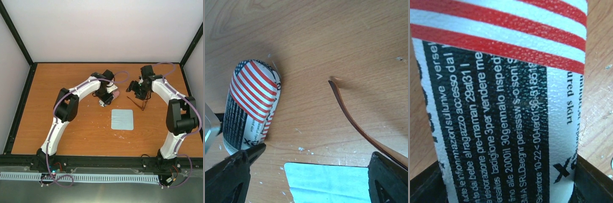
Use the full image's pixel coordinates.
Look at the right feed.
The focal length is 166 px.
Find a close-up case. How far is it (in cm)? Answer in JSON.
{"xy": [503, 105], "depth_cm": 5.3}
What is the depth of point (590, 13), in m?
0.085
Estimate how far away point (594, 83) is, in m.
0.096
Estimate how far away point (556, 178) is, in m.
0.066
